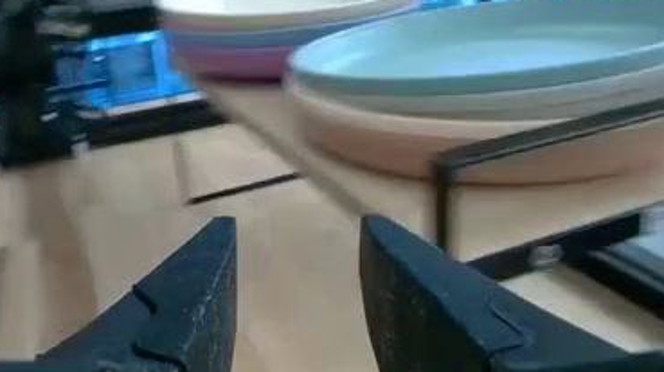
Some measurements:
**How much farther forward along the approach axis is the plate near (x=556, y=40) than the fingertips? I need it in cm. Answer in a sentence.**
In the gripper's forward direction, the gap from the tips to the plate near (x=556, y=40) measures 22.7 cm.

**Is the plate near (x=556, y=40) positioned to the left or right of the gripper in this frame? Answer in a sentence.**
To center on the plate near (x=556, y=40), the arm must translate right.

